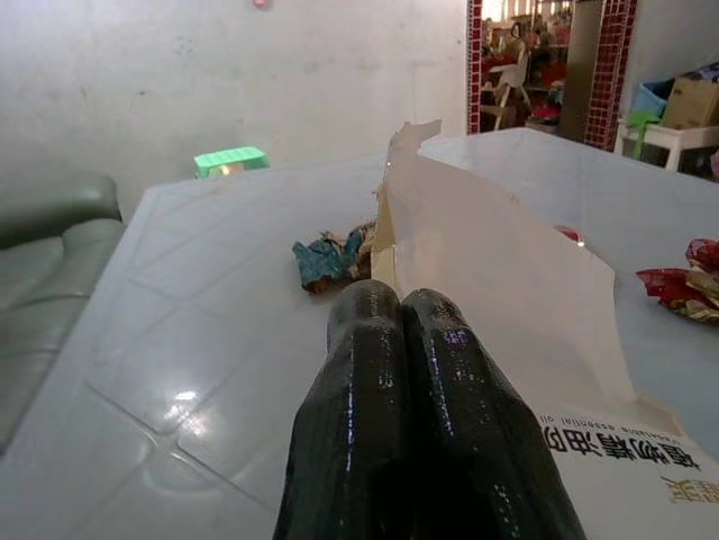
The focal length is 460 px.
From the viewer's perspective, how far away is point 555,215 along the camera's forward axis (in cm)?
52.5

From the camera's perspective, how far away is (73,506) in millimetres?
244

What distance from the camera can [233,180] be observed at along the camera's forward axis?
87.9 centimetres

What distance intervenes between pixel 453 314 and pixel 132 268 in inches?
20.72

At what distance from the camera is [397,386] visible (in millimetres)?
66

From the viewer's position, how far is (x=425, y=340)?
0.240 ft

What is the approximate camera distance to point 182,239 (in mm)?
598

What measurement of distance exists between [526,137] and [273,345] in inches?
29.58

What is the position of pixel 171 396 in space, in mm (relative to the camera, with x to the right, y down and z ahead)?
(-132, 90, 318)

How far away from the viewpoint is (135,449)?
276 mm

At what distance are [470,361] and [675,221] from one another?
52.2cm

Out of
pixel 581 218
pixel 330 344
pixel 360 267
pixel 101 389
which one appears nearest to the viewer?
pixel 330 344

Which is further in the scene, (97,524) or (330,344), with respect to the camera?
(97,524)

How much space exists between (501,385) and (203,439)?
257mm

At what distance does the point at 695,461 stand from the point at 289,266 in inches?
15.89

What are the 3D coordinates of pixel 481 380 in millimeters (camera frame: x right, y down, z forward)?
(17, 16, 64)

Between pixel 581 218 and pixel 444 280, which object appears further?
pixel 581 218

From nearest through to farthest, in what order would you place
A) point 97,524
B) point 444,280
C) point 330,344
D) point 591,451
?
point 330,344 → point 591,451 → point 444,280 → point 97,524

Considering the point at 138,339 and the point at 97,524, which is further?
the point at 138,339

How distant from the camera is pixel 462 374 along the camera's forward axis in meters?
0.065

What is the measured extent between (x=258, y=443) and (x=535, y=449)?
0.238 metres

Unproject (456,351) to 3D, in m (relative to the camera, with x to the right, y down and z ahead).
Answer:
(0.014, 0.013, 0.068)

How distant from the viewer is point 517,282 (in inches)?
6.36
